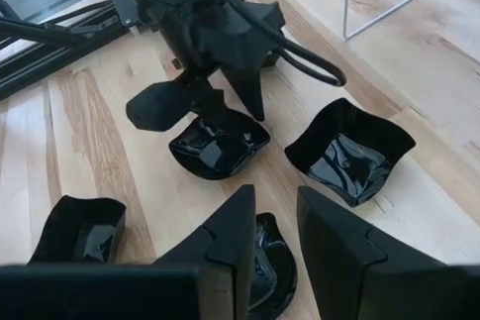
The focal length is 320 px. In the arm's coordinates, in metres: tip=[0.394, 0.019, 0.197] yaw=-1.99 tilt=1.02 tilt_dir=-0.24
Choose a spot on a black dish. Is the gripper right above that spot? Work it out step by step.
Black dish: at (83, 227)
Spot straight below the gripper: (321, 302)
Offset right in the picture ≈ -0.227 m
Offset up in the picture ≈ 0.075 m
Picture right, in the arm's axes = (cos(yaw), sin(yaw)) = (cos(-1.99), sin(-1.99)) = (-0.407, -0.913)
Picture up, in the arm's axes = (-sin(yaw), cos(yaw)) = (0.913, -0.407)
Move = offset right · picture right + offset up · picture up = -0.227 · (-0.407, -0.913) + 0.075 · (0.913, -0.407) = (0.161, 0.177) m
Target = tip + move = (0.394, 0.019) + (0.161, 0.177) = (0.555, 0.196) m
Distance to move = √(0.161² + 0.177²) = 0.239 m
Lined up (within 0.02 m)? 0.239 ≥ 0.02, so no
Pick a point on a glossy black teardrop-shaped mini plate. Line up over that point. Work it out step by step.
Glossy black teardrop-shaped mini plate: at (351, 146)
Spot straight below the gripper: (321, 302)
Offset right in the picture ≈ 0.048 m
Offset up in the picture ≈ 0.134 m
Picture right, in the arm's axes = (cos(yaw), sin(yaw)) = (cos(-1.99), sin(-1.99)) = (-0.407, -0.913)
Picture up, in the arm's axes = (-sin(yaw), cos(yaw)) = (0.913, -0.407)
Move = offset right · picture right + offset up · picture up = 0.048 · (-0.407, -0.913) + 0.134 · (0.913, -0.407) = (0.103, -0.098) m
Target = tip + move = (0.394, 0.019) + (0.103, -0.098) = (0.497, -0.079) m
Distance to move = √(0.103² + (-0.098)²) = 0.142 m
Lined up to begin with (within 0.02 m)? 0.142 ≥ 0.02, so no
